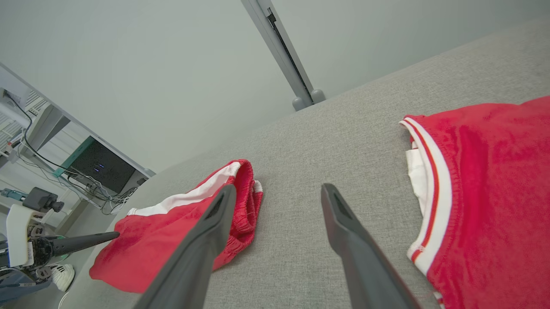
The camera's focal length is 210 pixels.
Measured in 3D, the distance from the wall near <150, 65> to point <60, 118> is seventy-five centimetres.
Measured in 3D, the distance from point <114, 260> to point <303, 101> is sixty-three centimetres.
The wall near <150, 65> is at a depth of seventy centimetres.
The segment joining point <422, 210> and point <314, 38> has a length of fifty-five centimetres.
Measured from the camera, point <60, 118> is one hundred two centimetres away.
